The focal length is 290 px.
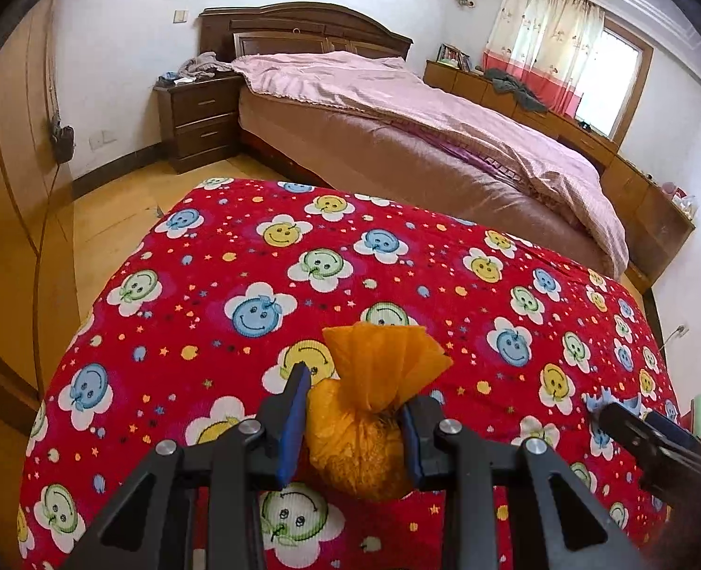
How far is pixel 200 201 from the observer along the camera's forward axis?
0.732 feet

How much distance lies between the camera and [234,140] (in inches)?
56.49

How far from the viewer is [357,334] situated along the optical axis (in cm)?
9.7

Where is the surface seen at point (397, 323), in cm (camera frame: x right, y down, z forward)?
(2.7, 2.3, 16.7)

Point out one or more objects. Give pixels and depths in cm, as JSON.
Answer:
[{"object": "red smiley-flower cloth", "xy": [217, 269], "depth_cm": 17.2}, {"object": "dark nightstand", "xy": [198, 119], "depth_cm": 119.4}]

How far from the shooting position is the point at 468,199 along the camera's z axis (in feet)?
2.559

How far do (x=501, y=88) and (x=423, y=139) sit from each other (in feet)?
8.127

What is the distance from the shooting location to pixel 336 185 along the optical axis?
111.1 cm

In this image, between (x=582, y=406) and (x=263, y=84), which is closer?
(x=582, y=406)

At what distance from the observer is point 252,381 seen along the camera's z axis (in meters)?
0.127

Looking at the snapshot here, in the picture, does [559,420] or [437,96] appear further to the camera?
[437,96]

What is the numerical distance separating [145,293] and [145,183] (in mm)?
1590

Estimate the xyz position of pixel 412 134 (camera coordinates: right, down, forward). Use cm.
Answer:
(20.1, -49.9, 85.3)

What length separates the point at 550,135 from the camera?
2.104m

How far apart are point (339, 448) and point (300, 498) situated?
1.60 inches

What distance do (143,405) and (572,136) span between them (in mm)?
3320

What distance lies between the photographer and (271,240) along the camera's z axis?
199 mm

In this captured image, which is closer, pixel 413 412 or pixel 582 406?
pixel 413 412
